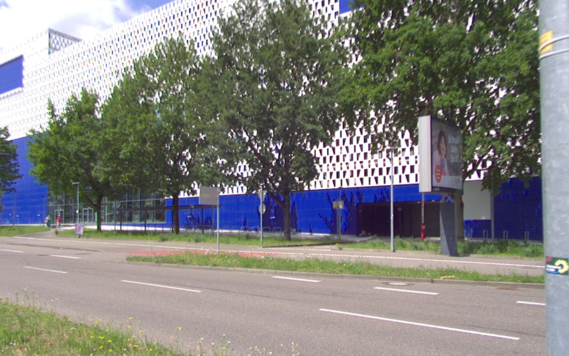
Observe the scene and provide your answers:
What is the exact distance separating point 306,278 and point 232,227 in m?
39.4

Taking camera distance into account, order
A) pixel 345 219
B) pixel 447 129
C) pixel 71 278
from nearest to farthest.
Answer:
pixel 71 278 < pixel 447 129 < pixel 345 219

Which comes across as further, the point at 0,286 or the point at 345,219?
the point at 345,219

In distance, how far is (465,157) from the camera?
21.5 meters

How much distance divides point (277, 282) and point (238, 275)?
2.30 metres

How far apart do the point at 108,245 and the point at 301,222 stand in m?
21.2

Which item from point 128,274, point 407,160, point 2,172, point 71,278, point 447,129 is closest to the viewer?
point 71,278

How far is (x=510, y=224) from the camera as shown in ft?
118

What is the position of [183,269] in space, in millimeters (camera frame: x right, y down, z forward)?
(-3478, 3051, 15478)

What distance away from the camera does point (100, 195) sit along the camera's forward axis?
45.1m

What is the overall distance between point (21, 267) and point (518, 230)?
110ft

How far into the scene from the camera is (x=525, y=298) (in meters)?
9.21

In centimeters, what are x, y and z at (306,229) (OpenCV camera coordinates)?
(217, 505, 4608)

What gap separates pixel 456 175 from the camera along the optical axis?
64.7ft

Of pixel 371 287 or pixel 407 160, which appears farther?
pixel 407 160

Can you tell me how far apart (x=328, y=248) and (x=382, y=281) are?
43.6 feet

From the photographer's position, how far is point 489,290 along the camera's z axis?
10.7m

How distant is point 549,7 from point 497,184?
28.6m

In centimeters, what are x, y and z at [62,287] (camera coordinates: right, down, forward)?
(-505, 241, 1010)

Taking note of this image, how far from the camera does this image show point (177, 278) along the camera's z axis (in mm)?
12145

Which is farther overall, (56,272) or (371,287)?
(56,272)

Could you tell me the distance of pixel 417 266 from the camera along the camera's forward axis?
15.2 metres

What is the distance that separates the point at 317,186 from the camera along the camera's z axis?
45.6 m
